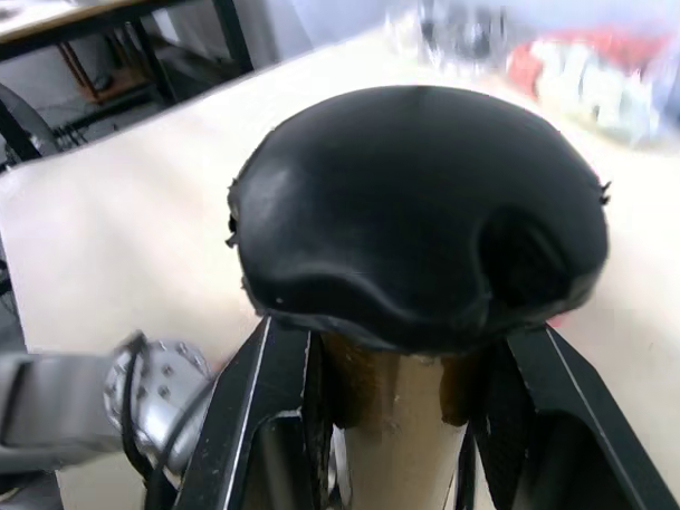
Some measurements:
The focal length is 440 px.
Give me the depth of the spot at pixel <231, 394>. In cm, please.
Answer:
6.1
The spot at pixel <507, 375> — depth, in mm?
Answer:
65
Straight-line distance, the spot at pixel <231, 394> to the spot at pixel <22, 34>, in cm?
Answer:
148.5
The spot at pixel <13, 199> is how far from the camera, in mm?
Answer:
609
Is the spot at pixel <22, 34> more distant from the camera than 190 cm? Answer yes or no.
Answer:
no
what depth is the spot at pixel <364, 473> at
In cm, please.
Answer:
8.6
